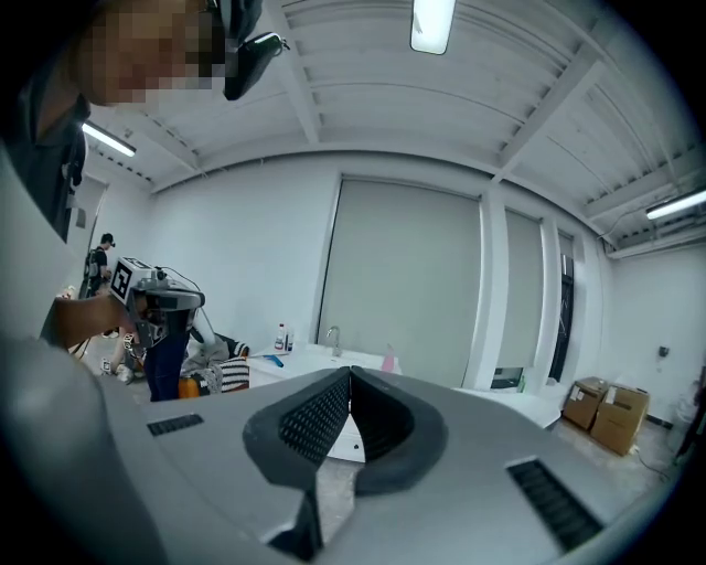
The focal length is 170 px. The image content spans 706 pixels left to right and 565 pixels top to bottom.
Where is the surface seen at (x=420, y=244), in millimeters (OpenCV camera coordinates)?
(643, -352, 1514)

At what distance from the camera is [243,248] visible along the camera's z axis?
1.503m

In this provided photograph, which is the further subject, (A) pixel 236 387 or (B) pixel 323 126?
(B) pixel 323 126

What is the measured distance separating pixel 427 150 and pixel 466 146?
44.4 centimetres

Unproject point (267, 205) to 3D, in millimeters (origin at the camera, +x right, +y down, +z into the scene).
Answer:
(-884, -775, 1520)

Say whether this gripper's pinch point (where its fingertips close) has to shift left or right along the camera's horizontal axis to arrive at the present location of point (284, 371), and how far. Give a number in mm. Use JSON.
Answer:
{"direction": "left", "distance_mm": 397}

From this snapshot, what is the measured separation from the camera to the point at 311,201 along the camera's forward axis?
147.1cm

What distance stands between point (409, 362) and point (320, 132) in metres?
2.359

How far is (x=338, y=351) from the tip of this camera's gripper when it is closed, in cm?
126.0

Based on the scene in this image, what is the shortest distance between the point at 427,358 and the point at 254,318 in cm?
167.5

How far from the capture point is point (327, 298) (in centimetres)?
155.4

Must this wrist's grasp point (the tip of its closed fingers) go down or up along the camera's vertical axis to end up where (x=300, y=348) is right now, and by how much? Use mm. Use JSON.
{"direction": "down", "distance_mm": 502}

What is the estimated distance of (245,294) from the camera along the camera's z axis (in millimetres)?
1453

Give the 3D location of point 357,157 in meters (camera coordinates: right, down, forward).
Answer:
(0.044, -1.255, 1.463)

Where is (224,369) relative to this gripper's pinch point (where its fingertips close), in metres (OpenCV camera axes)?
(-0.977, 0.618, 0.891)

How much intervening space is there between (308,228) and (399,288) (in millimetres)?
995

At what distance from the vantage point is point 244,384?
43.69 inches

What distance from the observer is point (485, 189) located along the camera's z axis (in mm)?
1360

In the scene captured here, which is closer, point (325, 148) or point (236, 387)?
point (236, 387)

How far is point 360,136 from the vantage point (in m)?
1.276

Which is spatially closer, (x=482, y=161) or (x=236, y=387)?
(x=236, y=387)

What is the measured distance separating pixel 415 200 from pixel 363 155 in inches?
27.74

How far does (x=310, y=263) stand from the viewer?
1409mm

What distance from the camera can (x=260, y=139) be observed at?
1388mm

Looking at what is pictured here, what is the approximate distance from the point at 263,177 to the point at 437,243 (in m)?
2.004
